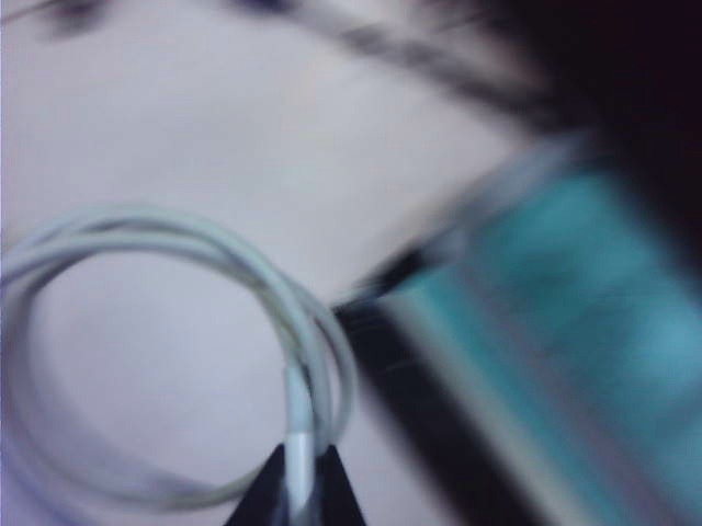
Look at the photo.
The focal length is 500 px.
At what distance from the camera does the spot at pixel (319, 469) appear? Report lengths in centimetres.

9.6 centimetres

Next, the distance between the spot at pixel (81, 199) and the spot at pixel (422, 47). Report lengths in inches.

12.1 inches

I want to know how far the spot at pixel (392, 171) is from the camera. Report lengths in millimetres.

406 millimetres

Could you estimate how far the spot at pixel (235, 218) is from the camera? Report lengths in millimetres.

369 millimetres

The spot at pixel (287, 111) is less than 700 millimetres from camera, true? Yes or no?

Yes

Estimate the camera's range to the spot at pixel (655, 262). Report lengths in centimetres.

31.0 centimetres

